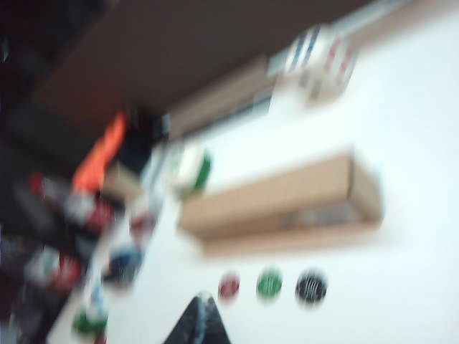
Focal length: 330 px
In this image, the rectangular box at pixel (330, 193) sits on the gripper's right.
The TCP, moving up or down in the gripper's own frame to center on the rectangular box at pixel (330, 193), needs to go 11.6 centimeters down.
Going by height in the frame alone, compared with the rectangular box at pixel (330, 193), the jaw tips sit lower.
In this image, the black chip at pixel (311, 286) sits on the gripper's right.
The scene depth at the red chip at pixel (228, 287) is 45.7 centimeters.
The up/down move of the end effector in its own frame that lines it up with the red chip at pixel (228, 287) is 29.6 centimeters down.
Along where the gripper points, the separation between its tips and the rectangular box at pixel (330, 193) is 21.9 centimeters.
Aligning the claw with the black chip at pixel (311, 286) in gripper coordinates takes 9.3 centimeters right and 22.1 centimeters down.
